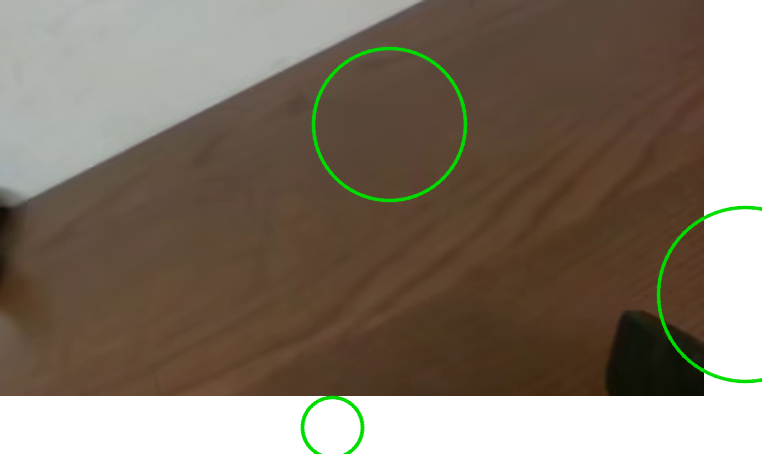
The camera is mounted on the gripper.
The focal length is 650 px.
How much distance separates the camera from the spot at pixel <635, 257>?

Along the camera's viewing axis, the spot at pixel <635, 257> is 31.1 cm out.

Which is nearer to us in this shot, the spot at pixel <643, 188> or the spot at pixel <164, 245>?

Of the spot at pixel <643, 188> and the spot at pixel <164, 245>, nearest the camera position is the spot at pixel <643, 188>.

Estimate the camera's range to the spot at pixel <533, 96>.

Looking through the camera, the spot at pixel <533, 96> is about 43.4 cm away.

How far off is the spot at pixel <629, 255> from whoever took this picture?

The spot at pixel <629, 255> sits 31.4 cm from the camera.

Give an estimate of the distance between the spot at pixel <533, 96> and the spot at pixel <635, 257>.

The direct distance between the spot at pixel <533, 96> and the spot at pixel <635, 257> works out to 15.4 cm.

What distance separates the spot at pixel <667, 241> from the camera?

From the viewpoint of this photo, the spot at pixel <667, 241> is 31.2 cm away.

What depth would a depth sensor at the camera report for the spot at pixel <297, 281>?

The estimated depth of the spot at pixel <297, 281> from the camera is 37.6 cm.

